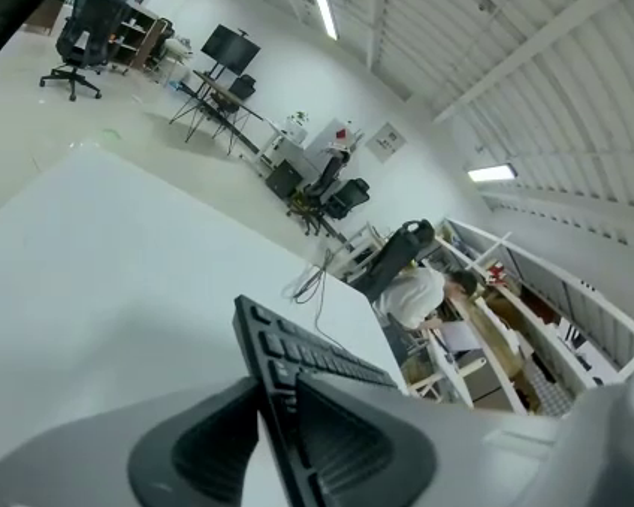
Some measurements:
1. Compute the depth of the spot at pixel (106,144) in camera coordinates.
roughly 1.18 meters
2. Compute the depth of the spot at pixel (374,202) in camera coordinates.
roughly 4.03 meters
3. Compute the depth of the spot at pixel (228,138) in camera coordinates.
roughly 3.53 meters
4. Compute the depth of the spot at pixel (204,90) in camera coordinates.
roughly 3.81 meters
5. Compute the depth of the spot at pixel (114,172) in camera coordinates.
roughly 0.24 meters
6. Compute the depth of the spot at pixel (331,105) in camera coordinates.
roughly 3.75 meters
